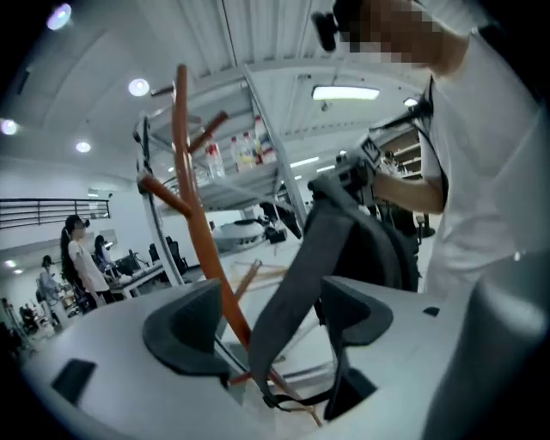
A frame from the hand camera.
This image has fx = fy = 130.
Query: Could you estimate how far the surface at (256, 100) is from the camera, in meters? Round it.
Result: 0.41 meters.
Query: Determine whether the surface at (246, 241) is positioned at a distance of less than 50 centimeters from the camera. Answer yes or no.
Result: No.
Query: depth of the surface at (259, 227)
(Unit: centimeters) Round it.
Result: 111 centimeters.
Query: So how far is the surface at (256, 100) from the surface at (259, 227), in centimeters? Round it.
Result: 89 centimeters.
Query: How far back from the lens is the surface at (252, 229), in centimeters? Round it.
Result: 107 centimeters.
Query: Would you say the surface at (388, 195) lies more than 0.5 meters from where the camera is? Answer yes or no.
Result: No.
